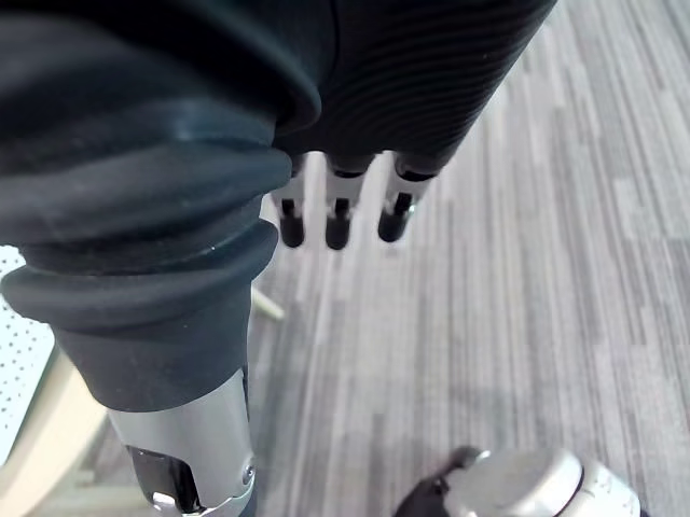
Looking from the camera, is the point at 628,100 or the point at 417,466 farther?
the point at 628,100

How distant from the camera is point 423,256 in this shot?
688mm

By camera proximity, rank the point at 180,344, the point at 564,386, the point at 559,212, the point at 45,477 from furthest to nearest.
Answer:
1. the point at 559,212
2. the point at 564,386
3. the point at 45,477
4. the point at 180,344

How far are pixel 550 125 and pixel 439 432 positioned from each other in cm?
70.5

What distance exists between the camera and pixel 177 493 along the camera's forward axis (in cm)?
9.5

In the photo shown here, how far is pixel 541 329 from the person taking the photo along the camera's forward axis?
56.6 cm

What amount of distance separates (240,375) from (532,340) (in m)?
0.61

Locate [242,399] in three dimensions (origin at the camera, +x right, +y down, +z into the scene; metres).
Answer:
(-0.024, 0.033, 0.084)

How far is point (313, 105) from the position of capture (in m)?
0.06

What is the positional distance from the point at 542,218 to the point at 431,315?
30.1cm

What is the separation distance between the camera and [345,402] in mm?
602

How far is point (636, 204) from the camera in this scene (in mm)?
609

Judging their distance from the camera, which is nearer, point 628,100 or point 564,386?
point 564,386

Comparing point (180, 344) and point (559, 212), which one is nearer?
point (180, 344)

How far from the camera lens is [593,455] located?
46.9 centimetres

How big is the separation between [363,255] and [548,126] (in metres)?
0.51

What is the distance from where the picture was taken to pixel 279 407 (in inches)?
25.08

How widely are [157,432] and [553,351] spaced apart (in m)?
0.63

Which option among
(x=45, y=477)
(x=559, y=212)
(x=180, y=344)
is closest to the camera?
(x=180, y=344)

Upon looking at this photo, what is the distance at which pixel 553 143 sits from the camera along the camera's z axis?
716mm

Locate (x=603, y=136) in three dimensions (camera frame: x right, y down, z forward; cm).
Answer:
(57.4, -29.3, 69.1)

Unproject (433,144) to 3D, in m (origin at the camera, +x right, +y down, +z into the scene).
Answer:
(0.025, -0.032, 0.082)

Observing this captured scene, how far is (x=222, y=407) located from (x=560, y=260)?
0.70 m
